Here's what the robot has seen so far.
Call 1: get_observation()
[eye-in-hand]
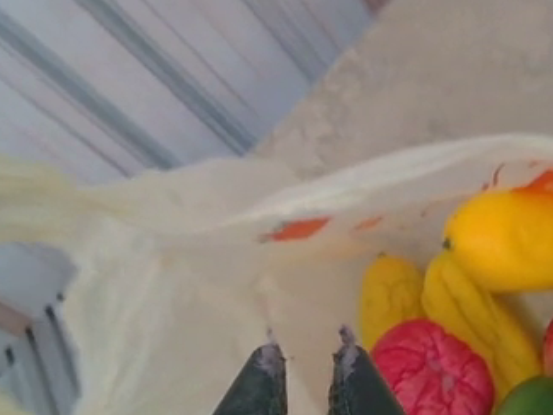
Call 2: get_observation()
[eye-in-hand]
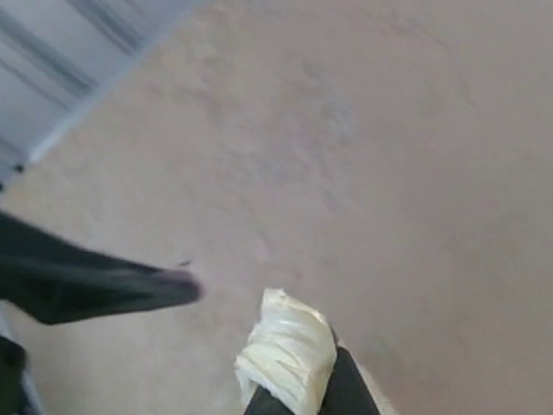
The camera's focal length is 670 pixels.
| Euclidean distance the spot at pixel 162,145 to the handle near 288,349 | 56 cm |
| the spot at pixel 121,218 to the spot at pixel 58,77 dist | 22 cm |
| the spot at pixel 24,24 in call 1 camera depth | 58 cm |
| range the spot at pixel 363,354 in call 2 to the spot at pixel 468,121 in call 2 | 19 cm |
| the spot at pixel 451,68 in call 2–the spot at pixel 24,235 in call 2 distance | 40 cm |
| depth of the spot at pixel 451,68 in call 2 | 53 cm |
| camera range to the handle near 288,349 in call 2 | 9 cm |
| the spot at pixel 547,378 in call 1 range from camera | 31 cm |
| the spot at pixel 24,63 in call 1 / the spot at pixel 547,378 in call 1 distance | 50 cm |
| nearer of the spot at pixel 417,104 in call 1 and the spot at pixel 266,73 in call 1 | The spot at pixel 417,104 in call 1 |
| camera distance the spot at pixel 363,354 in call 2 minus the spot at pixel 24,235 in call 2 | 27 cm |
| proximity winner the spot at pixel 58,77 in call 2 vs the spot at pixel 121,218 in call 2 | The spot at pixel 121,218 in call 2 |
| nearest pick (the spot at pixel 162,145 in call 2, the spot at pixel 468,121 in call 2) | The spot at pixel 468,121 in call 2 |
